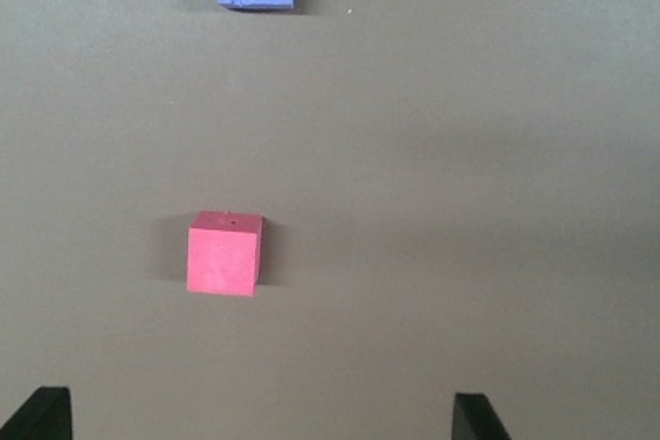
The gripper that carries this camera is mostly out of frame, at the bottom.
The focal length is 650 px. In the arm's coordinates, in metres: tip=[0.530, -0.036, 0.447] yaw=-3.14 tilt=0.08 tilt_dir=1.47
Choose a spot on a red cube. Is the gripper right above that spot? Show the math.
Red cube: at (224, 255)
Going straight down, the gripper lands at: (296, 173)
Error right in the picture: about -0.064 m
Error up in the picture: about -0.066 m
Picture right, in the arm's axes = (cos(yaw), sin(yaw)) = (cos(-3.14), sin(-3.14)) = (-1.000, -0.002)
Picture up, in the arm's axes = (-sin(yaw), cos(yaw)) = (0.002, -1.000)
Move = error right * picture right + error up * picture up = -0.064 * (-1.000, -0.002) + (-0.066) * (0.002, -1.000) = (0.064, 0.066) m
New position = tip + move = (0.530, -0.036) + (0.064, 0.066) = (0.594, 0.030) m
Distance to move = sqrt(0.064^2 + 0.066^2) = 0.092 m
Lined up (within 0.02 m)? 0.092 >= 0.02, so no
